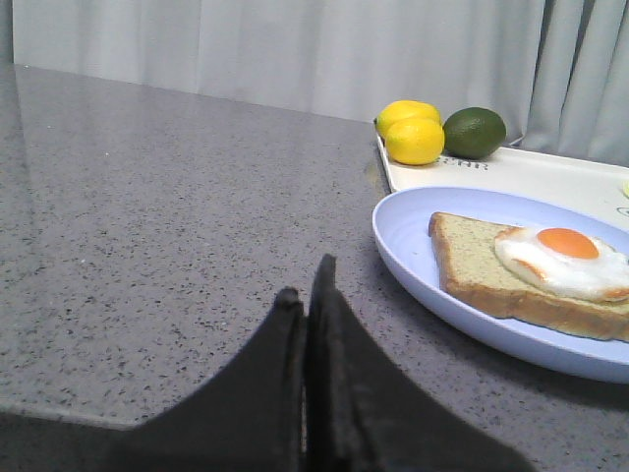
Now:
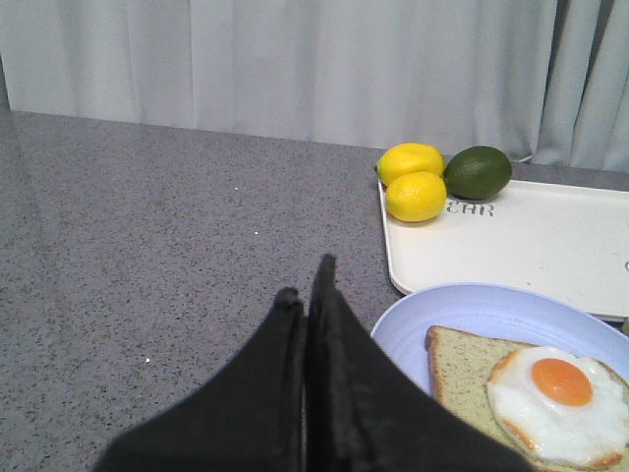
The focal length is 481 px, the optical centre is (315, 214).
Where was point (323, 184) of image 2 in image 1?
[323, 137]
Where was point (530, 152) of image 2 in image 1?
[520, 134]
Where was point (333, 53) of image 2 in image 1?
[337, 25]
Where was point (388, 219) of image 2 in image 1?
[388, 161]
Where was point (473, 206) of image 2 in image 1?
[468, 163]
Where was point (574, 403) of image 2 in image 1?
[582, 256]
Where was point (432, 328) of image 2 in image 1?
[436, 213]
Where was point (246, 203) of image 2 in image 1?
[247, 140]
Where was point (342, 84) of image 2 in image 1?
[343, 56]
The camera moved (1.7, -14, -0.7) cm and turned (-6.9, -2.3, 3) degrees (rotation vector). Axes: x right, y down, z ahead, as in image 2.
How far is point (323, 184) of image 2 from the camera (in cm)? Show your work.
Same point in image 1: (323, 137)
Lens distortion: small
With the camera's turn undone = (323, 137) rotated by (6.9, 2.3, -3) degrees = (337, 75)
Disparity in y = 75 - 184 = -109 px
Pixels from centre = 75 - 214 = -139 px
Depth = (focal length * move down - pixels from centre * move ahead) / disparity = (481 * (-14) - (-139) * (-0.7)) / (-109) = (-6734 - 97.3) / (-109) = -6831.3 / (-109) = 62.7 cm
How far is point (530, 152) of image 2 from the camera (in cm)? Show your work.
Same point in image 1: (520, 134)
Lens distortion: small
With the camera's turn undone = (520, 134) rotated by (6.9, 2.3, -3) degrees = (543, 59)
Disparity in y = 59 - 152 = -93 px
Pixels from centre = 59 - 214 = -155 px
Depth = (focal length * move down - pixels from centre * move ahead) / disparity = (481 * (-14) - (-155) * (-0.7)) / (-93) = (-6734 - 108.5) / (-93) = -6842.5 / (-93) = 73.6 cm
